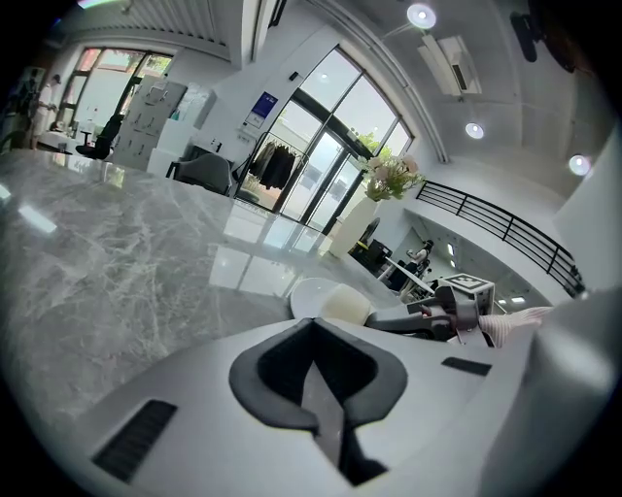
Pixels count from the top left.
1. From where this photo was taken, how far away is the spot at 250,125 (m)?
approximately 2.07 m
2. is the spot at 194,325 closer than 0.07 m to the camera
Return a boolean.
false
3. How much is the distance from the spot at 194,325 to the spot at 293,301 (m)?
approximately 0.11 m
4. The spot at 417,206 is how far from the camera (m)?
approximately 4.05 m
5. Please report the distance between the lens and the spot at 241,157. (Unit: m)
approximately 2.31 m
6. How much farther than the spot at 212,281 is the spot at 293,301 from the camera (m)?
approximately 0.04 m
